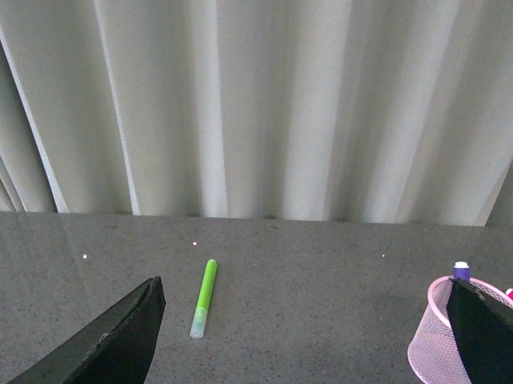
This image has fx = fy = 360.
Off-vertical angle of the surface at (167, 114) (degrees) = 3
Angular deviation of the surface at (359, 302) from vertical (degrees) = 90
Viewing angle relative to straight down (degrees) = 63
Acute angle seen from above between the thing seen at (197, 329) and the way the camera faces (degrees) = 3
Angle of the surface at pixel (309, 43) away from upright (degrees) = 3
